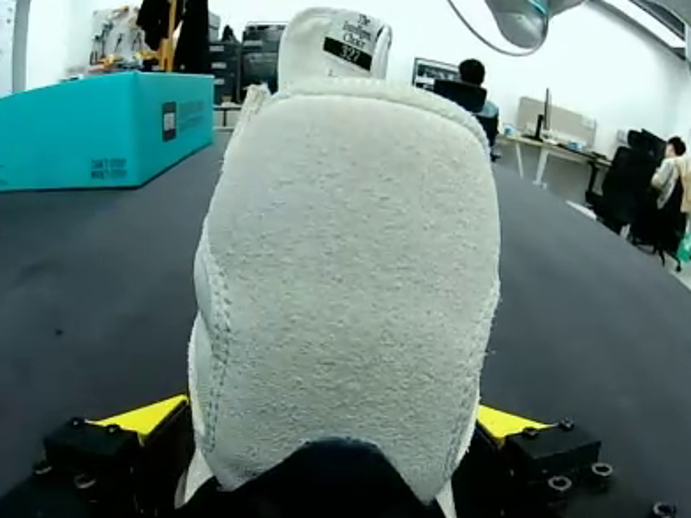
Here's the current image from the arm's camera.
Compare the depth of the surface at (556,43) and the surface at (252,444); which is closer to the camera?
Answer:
The surface at (252,444).
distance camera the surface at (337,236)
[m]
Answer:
0.06 metres.
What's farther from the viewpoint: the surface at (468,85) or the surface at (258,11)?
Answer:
The surface at (258,11).
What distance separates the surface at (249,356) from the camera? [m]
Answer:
0.06 metres.
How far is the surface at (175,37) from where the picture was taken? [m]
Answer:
2.01 metres.
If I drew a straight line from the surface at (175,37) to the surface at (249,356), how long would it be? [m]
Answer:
2.72 metres.
